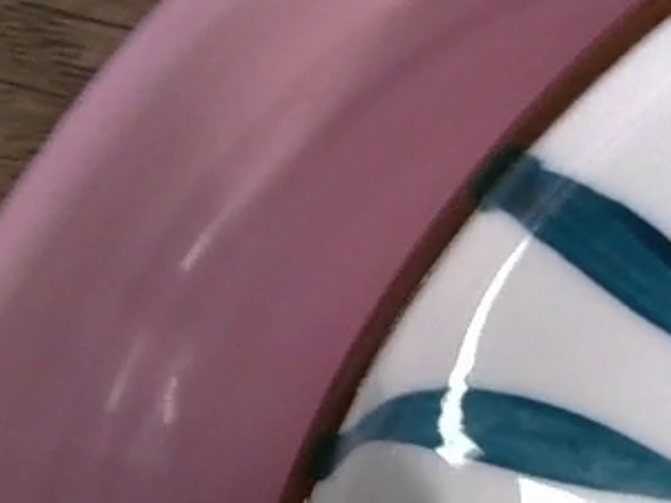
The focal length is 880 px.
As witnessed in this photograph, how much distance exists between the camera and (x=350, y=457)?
89mm

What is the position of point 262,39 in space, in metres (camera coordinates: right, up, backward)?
(-0.007, 0.019, -0.081)

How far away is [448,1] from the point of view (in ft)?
0.279

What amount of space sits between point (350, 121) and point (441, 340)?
24 millimetres

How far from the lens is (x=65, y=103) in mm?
83

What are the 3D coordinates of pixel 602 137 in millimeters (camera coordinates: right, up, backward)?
(27, 11, -89)

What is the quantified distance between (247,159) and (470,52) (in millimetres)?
25

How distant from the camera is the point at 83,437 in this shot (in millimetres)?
83

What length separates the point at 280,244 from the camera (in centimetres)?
8.4

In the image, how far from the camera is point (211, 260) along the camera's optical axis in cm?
8.3

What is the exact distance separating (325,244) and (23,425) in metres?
0.033

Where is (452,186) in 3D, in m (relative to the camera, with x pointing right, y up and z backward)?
(0.012, 0.006, -0.089)

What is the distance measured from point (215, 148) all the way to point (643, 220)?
0.045 metres

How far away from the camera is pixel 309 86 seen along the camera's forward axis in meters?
0.082

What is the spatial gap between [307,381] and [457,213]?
0.073 feet

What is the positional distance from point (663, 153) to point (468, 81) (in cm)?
2.2

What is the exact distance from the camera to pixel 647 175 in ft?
0.298

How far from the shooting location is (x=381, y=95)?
85 millimetres
